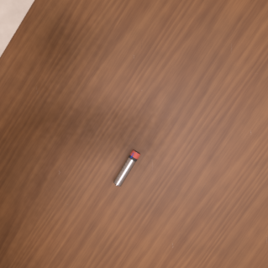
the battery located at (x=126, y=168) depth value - 420 mm.
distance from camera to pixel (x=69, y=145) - 428 mm.
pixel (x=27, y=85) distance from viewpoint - 423 mm.
